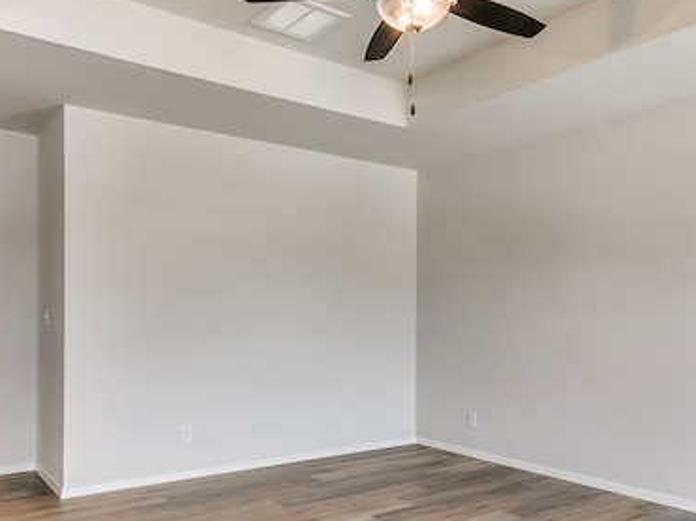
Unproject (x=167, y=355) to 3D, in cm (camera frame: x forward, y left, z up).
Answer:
(415, 125, -66)

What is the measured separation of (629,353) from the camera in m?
4.17

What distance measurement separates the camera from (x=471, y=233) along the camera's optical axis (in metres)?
5.23

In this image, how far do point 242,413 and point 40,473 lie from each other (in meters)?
1.50

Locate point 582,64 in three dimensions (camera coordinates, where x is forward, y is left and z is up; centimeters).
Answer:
(349, -119, 100)

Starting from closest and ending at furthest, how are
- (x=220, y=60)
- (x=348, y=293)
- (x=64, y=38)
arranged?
(x=64, y=38), (x=220, y=60), (x=348, y=293)

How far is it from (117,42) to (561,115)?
109 inches

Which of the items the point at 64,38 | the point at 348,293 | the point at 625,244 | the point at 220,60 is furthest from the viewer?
the point at 348,293

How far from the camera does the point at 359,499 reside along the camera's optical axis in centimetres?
382

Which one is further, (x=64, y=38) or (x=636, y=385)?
(x=636, y=385)

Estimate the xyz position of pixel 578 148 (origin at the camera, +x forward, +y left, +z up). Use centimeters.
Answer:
(454, -155, 74)

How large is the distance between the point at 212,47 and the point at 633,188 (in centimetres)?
276

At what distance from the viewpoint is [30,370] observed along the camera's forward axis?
425 centimetres

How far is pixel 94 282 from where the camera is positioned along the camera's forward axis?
3864 millimetres

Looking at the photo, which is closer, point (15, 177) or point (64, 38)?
point (64, 38)

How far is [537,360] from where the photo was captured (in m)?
4.67

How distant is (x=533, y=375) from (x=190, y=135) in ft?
9.93

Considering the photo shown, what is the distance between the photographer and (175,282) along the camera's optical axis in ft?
13.8

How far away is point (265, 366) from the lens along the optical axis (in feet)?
15.2

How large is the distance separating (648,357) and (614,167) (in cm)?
124

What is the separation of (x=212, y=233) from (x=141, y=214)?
1.77ft

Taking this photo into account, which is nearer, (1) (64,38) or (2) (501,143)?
(1) (64,38)

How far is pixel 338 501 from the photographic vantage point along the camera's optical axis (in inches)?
148
